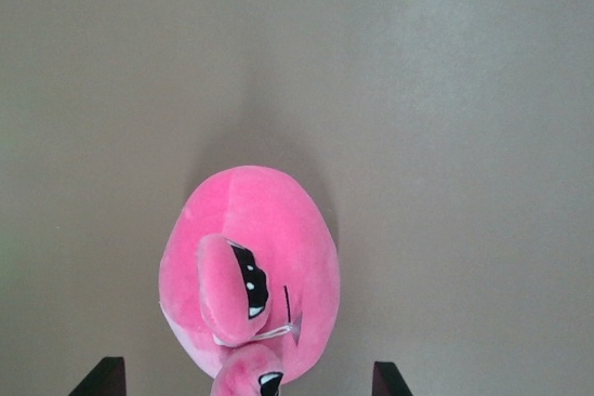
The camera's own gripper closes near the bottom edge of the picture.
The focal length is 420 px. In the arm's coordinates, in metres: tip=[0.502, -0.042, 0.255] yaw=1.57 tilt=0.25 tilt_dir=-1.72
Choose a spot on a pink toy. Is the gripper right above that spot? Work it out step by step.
Pink toy: pixel (248, 300)
Going straight down, the gripper lands at: (310, 302)
Error right in the image ~ -0.023 m
Error up in the image ~ 0.017 m
Image right, in the arm's axes = (cos(yaw), sin(yaw)) = (cos(1.57), sin(1.57)) = (0.001, 1.000)
Image up, in the arm's axes = (-sin(yaw), cos(yaw)) = (-1.000, 0.001)
Move = error right * image right + error up * image up = -0.023 * (0.001, 1.000) + 0.017 * (-1.000, 0.001) = (-0.017, -0.023) m
Goal = tip + move = (0.502, -0.042) + (-0.017, -0.023) = (0.485, -0.065) m
Length of the move = sqrt((-0.017)**2 + (-0.023)**2) = 0.029 m
Lined up (within 0.02 m)? 0.029 >= 0.02, so no
